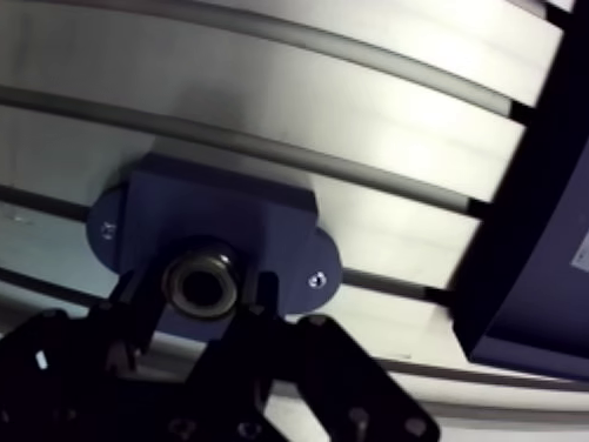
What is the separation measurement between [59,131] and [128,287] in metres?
0.083

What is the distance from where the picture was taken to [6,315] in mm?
216

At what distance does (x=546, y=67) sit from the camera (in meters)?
0.172

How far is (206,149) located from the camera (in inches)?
7.33

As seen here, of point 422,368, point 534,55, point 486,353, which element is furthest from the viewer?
point 422,368

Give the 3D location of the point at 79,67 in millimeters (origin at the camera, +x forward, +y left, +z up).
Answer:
(168, 91, 66)

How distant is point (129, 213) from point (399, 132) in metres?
0.115

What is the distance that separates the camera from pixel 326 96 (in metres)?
0.178

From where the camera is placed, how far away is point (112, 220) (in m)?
0.187

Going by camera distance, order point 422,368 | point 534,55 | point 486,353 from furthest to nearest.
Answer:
1. point 422,368
2. point 486,353
3. point 534,55

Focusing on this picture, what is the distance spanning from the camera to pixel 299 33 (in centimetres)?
17.4

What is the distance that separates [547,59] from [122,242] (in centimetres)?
20.2

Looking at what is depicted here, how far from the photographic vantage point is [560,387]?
0.851 feet

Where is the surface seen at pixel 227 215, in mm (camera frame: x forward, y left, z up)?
(173, 26, 2)

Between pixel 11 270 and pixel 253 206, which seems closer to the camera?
pixel 253 206

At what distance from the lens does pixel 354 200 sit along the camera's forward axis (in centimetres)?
19.8

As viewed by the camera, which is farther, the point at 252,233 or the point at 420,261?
the point at 420,261

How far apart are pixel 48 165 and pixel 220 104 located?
3.40 inches

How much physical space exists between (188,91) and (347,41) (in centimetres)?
6.8

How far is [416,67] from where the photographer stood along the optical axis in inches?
7.10

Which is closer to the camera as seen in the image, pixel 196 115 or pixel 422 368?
pixel 196 115

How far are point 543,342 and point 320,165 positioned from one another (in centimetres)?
17.0

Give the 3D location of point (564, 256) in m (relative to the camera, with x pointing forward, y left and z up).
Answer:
(0.206, -0.143, -0.018)
